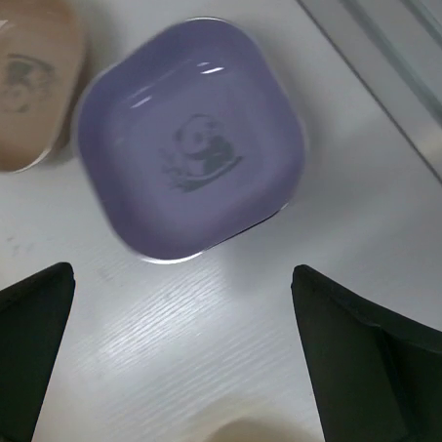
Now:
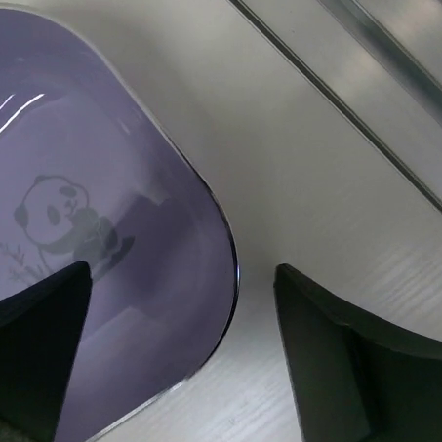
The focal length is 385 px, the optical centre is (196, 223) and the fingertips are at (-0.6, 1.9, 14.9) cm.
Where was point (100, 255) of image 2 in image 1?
[221, 164]
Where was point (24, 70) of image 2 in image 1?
[216, 53]
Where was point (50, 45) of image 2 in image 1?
[238, 42]
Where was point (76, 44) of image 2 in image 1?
[251, 44]
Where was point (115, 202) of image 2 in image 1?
[238, 135]
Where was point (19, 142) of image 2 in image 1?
[193, 93]
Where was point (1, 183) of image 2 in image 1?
[174, 114]
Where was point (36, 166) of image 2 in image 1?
[197, 108]
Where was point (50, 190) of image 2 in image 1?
[200, 123]
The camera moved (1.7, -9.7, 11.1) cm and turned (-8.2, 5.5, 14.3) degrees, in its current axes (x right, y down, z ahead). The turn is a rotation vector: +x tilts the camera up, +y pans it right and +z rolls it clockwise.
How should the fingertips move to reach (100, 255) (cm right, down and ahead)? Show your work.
In image 1: (221, 164)
Lens distortion: small
With the camera's turn undone = (221, 164) rotated by (8.2, -5.5, -14.3) degrees = (162, 107)
Parallax in y = 107 - 255 = -148 px
Pixels from centre = 107 - 223 = -116 px
Depth = (focal length · move down - pixels from centre · move ahead) / parallax = (385 · (-9.7) - (-116) · 11.1) / (-148) = (-3734.5 - (-1287.6)) / (-148) = -2446.9 / (-148) = 16.5 cm
Right of the camera = (x - centre x) · depth / focal length = (100 - 196) · 16.5 / 385 = -4.1 cm
Down from the camera = (y - centre y) · depth / focal length = (255 - 223) · 16.5 / 385 = 1.4 cm
From the fingertips = (right, down, depth) - fingertips = (-4.1, 1.4, 16.5) - (-0.6, 1.9, 14.9) = (-3.5, -0.5, 1.6) cm
Between the fingers? maybe
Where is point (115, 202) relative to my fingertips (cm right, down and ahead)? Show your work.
In image 1: (238, 135)
Lens distortion: small
With the camera's turn undone = (238, 135) rotated by (8.2, -5.5, -14.3) degrees = (171, 72)
Parallax in y = 72 - 202 = -130 px
Pixels from centre = 72 - 223 = -151 px
Depth = (focal length · move down - pixels from centre · move ahead) / parallax = (385 · (-9.7) - (-151) · 11.1) / (-130) = (-3734.5 - (-1676.1)) / (-130) = -2058.4 / (-130) = 15.8 cm
Right of the camera = (x - centre x) · depth / focal length = (115 - 196) · 15.8 / 385 = -3.3 cm
Down from the camera = (y - centre y) · depth / focal length = (202 - 223) · 15.8 / 385 = -0.9 cm
From the fingertips = (right, down, depth) - fingertips = (-3.3, -0.9, 15.8) - (-0.6, 1.9, 14.9) = (-2.7, -2.8, 0.9) cm
Between the fingers? no
